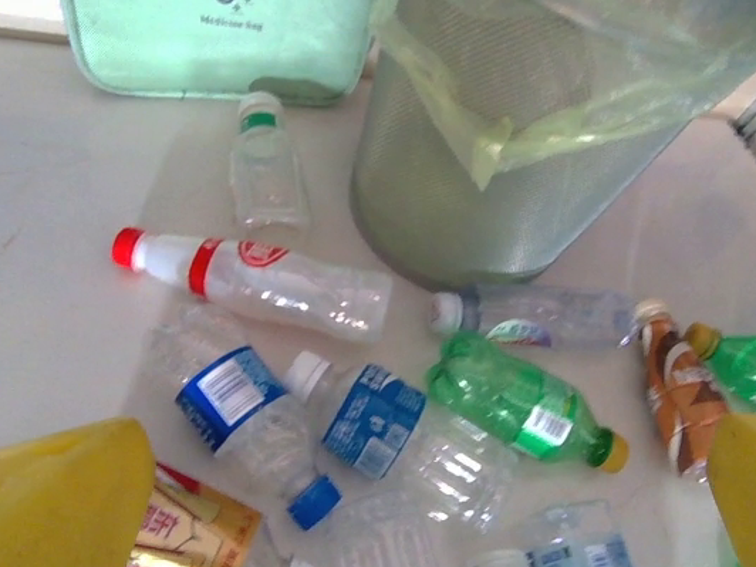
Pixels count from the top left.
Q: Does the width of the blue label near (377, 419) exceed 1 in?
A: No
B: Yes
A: B
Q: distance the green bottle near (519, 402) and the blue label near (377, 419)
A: 4 in.
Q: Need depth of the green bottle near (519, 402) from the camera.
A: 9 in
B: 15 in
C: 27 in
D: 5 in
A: B
